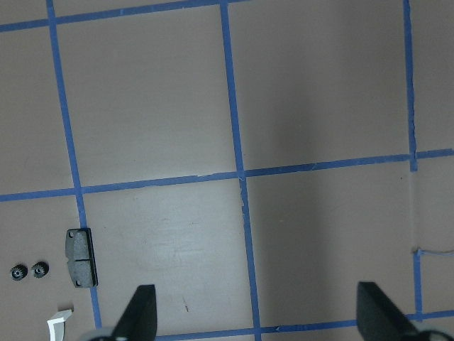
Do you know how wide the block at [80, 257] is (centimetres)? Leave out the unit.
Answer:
4.2
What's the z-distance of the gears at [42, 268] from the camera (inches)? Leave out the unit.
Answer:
19.2
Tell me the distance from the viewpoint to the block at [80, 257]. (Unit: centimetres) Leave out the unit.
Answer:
48.1
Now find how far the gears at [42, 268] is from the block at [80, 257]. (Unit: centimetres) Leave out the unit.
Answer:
6.3
